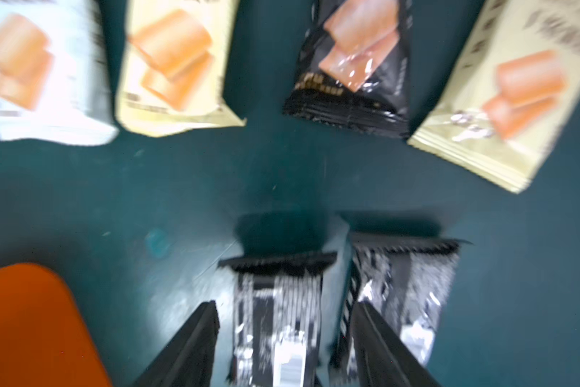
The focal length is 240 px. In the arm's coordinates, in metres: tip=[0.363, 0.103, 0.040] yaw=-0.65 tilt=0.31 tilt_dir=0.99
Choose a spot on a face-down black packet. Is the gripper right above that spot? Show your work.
Face-down black packet: pixel (278, 314)
Going straight down, the gripper lands at: (276, 299)
Offset right in the picture: about 0.000 m
Offset up in the picture: about -0.007 m
Picture right, in the arm's axes = (cos(yaw), sin(yaw)) = (cos(-0.65), sin(-0.65)) = (0.796, -0.605)
Picture up, in the arm's axes = (-sin(yaw), cos(yaw)) = (0.605, 0.796)
Move = offset right * picture right + offset up * picture up = 0.000 * (0.796, -0.605) + (-0.007) * (0.605, 0.796) = (-0.004, -0.006) m
New position = tip + move = (0.363, 0.103) + (-0.004, -0.006) = (0.359, 0.097) m
Distance to move = sqrt((-0.004)^2 + (-0.006)^2) = 0.007 m
Lined up (within 0.02 m)? 0.007 < 0.02, so yes
